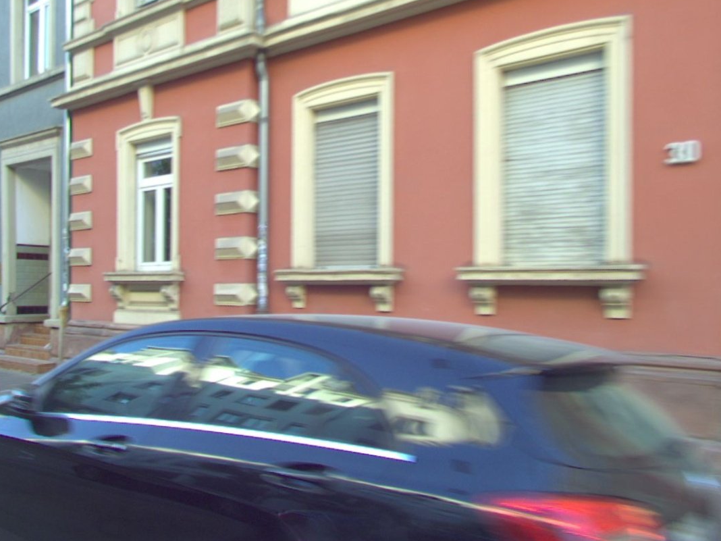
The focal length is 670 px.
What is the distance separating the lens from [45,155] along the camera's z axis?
10757 millimetres

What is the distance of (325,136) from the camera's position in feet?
25.4

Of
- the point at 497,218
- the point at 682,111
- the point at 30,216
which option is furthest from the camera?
the point at 30,216

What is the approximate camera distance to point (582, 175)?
20.2 feet

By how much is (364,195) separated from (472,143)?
1.36 m

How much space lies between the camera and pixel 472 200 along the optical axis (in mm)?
6534

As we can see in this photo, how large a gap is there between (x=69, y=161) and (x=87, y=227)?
4.17 ft

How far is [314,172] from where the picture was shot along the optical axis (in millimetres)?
7758

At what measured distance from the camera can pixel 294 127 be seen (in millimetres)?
7736

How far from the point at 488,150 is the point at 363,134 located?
1532 mm

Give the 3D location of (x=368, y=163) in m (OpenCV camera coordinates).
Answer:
(0.07, -1.12, 7.35)

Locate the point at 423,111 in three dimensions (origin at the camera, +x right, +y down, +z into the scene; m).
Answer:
(0.61, -1.53, 6.83)

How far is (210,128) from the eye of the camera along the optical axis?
8291 millimetres

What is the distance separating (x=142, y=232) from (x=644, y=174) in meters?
6.44

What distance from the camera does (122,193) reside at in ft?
30.3

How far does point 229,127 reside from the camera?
26.5 ft

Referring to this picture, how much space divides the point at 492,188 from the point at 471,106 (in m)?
0.80

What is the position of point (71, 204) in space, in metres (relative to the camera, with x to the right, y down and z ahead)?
(-4.59, -1.01, 10.24)

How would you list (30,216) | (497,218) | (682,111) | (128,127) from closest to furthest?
(682,111) → (497,218) → (128,127) → (30,216)

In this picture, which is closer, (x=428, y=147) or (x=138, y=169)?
(x=428, y=147)

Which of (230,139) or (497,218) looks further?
(230,139)

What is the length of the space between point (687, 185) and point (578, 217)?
2.93 feet

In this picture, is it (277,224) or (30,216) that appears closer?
(277,224)
